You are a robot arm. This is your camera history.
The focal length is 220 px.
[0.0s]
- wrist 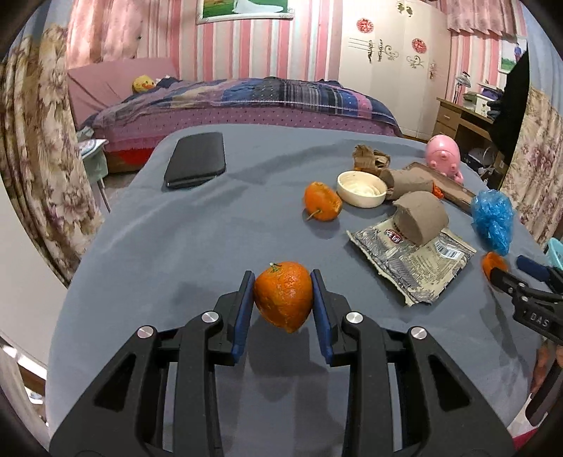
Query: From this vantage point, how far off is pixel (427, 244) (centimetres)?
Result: Looks like 17.7 cm.
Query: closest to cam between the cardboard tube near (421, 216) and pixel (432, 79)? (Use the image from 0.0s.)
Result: Should be the cardboard tube near (421, 216).
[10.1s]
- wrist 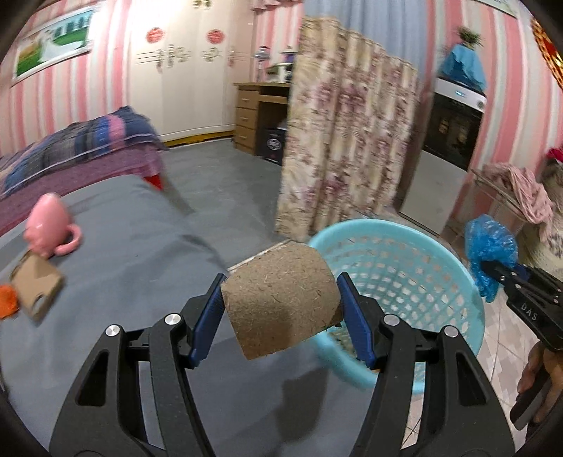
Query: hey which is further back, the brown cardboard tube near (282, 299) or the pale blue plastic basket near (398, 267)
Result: The pale blue plastic basket sits farther back.
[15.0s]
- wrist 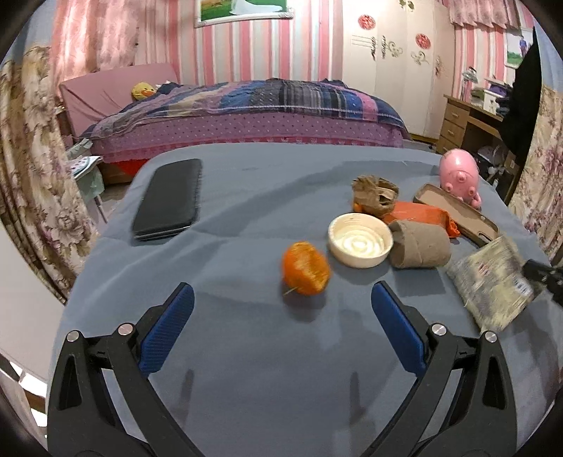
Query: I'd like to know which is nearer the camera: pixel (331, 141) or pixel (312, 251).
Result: Pixel (312, 251) is closest.
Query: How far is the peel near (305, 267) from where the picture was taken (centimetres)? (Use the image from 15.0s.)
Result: About 15.4 cm.
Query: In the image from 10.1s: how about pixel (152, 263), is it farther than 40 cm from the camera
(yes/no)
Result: No.
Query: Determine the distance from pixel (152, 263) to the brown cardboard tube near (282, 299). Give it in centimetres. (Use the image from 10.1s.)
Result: Close to 17.8 cm.
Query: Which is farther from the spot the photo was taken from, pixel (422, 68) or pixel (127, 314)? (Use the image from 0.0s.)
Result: Pixel (422, 68).
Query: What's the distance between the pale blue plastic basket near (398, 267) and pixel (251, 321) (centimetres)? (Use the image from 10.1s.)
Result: 31.3 cm
